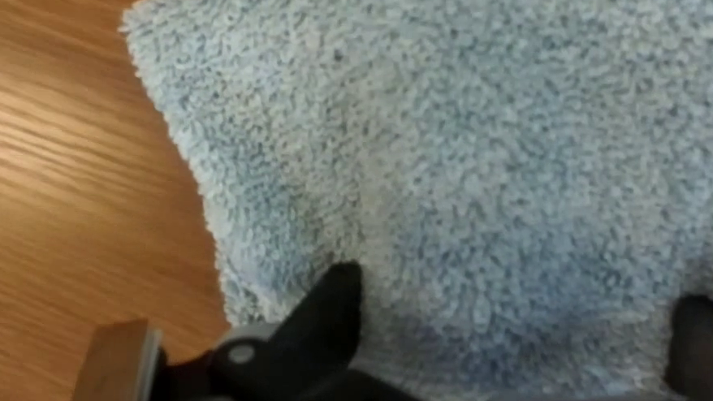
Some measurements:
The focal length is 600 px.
Query: Estimate how far from the lens the spot at pixel (58, 2) is. Give it in inches. Leave out the unit.
Result: 6.5
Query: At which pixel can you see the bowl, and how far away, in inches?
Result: No bowl in view
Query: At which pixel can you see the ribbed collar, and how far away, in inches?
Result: Not in this picture
Query: The spot at pixel (300, 320) to the spot at pixel (710, 367), how far? Give it in inches. Leave out the unit.
Result: 3.3
Query: Locate the towel with one point.
Result: (510, 112)
